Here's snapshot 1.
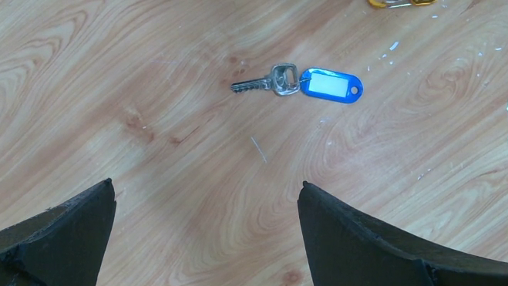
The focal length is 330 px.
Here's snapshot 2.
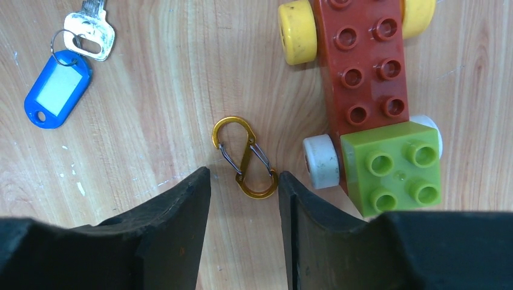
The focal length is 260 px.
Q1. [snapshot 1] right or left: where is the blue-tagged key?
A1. right

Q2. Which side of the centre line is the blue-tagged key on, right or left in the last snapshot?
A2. left

